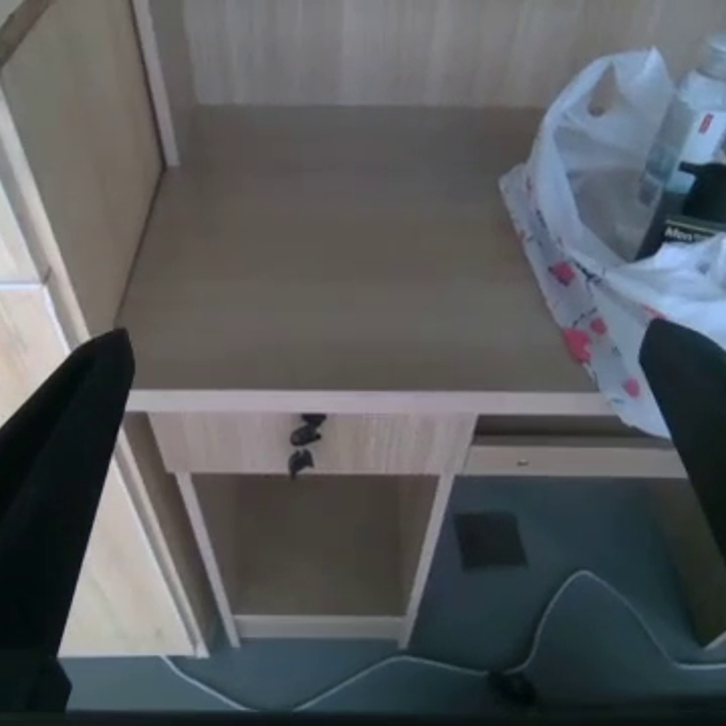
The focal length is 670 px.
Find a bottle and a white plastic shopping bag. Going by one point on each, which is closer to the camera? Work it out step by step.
Bottle: pixel (688, 142), depth ≈ 54.7 cm
White plastic shopping bag: pixel (722, 285), depth ≈ 46.3 cm
Depths: 46.3 < 54.7
Closer to the camera: white plastic shopping bag
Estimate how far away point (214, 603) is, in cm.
96.2
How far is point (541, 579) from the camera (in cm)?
108.7
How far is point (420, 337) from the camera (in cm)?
55.3
